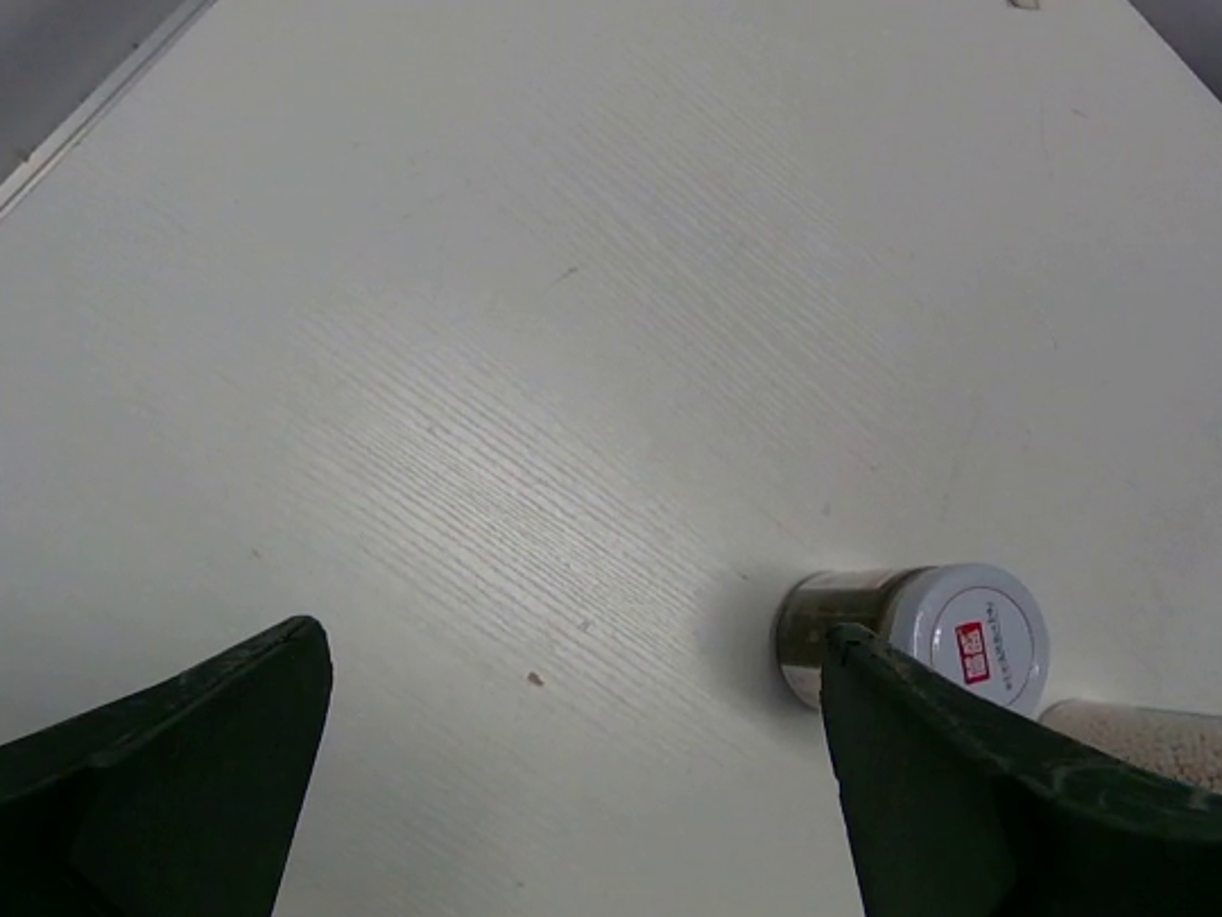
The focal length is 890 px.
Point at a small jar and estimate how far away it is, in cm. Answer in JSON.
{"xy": [969, 621], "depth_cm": 30.7}
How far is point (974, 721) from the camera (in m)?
0.097
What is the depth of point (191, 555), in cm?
31.8
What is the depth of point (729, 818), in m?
0.376
